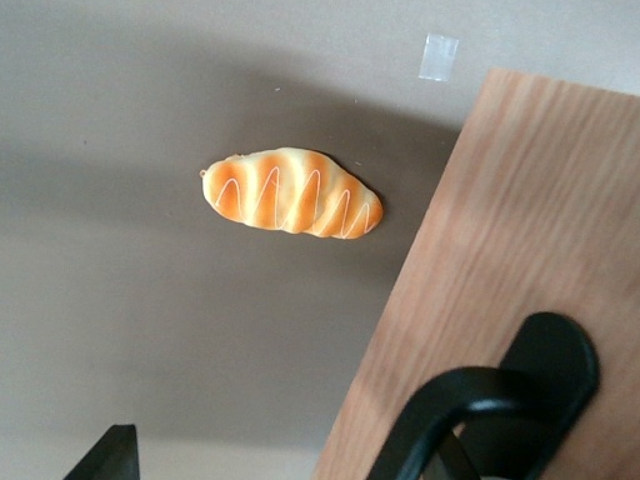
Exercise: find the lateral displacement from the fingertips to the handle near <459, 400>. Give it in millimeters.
Right by 49 mm

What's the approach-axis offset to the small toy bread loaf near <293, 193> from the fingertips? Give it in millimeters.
Around 183 mm

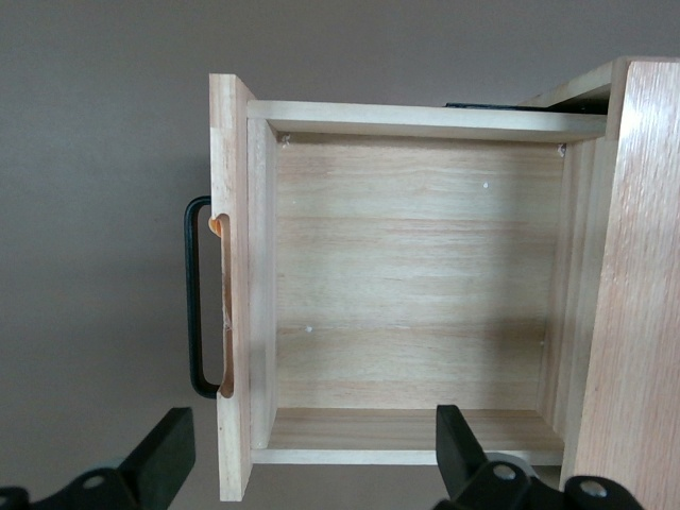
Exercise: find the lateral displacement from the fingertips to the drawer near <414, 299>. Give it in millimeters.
Right by 81 mm

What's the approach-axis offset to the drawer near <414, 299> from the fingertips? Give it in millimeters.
Around 225 mm

